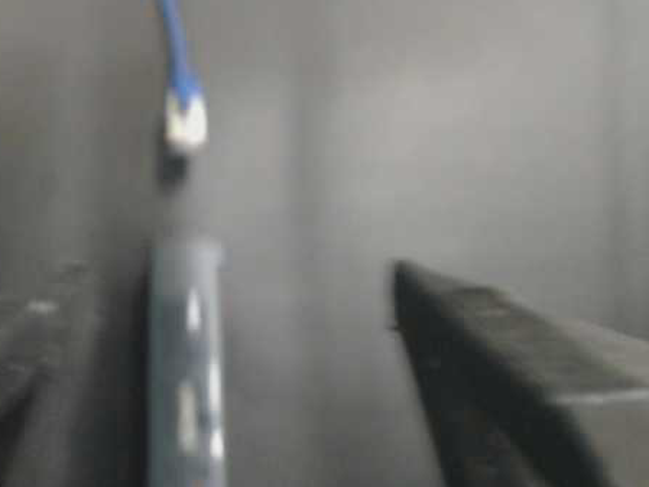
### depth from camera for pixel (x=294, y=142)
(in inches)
13.9 in

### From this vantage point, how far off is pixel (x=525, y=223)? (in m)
0.359 m

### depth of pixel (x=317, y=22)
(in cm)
38.9 cm

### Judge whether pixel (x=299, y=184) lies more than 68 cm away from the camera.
Nope

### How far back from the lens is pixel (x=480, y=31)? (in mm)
410 mm

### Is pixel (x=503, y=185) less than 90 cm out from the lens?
Yep

